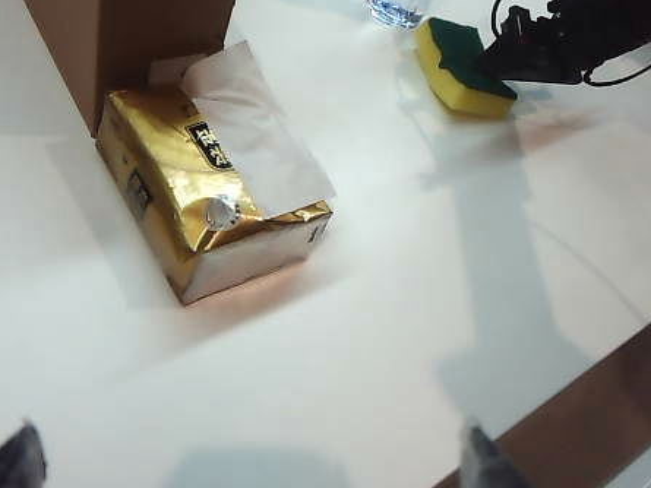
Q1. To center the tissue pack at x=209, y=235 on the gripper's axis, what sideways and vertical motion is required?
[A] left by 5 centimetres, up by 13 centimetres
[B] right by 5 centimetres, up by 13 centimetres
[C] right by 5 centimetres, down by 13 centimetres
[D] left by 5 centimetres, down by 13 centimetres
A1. [D] left by 5 centimetres, down by 13 centimetres

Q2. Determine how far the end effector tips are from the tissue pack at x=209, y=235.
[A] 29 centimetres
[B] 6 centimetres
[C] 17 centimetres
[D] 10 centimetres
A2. [A] 29 centimetres

